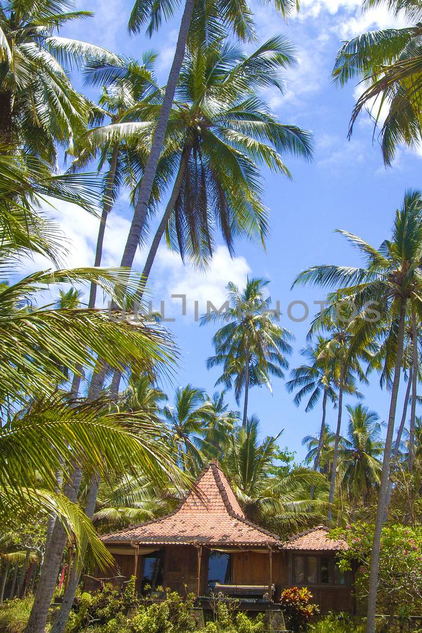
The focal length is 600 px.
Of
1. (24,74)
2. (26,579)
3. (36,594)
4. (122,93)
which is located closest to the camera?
(36,594)

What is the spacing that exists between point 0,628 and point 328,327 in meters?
15.1

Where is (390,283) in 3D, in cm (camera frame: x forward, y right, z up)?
(1664, 503, 94)

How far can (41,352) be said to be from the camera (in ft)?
16.6

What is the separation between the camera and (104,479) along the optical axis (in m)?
5.69

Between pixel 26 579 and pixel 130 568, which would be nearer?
pixel 130 568

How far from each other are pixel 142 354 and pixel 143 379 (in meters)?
1.72

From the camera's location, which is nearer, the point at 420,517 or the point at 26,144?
the point at 26,144

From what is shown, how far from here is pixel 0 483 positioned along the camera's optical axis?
4.86 meters

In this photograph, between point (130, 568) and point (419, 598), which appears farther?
point (130, 568)

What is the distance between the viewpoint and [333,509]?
26.0m

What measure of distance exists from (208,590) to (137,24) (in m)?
16.6

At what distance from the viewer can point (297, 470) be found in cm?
2772

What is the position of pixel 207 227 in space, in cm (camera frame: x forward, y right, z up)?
(1515, -9, 224)

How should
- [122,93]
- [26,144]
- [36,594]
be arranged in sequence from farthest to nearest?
[122,93] → [26,144] → [36,594]

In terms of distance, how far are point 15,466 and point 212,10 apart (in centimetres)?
1059

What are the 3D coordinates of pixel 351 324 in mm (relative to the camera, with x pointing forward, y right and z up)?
(18185, 4283, -240)

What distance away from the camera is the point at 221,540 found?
724 inches

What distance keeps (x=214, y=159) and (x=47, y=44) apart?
446cm

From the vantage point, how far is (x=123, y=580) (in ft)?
66.2

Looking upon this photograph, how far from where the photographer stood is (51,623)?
17.2m

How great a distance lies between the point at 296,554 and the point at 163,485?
17.0 meters

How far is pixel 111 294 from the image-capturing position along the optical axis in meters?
5.62
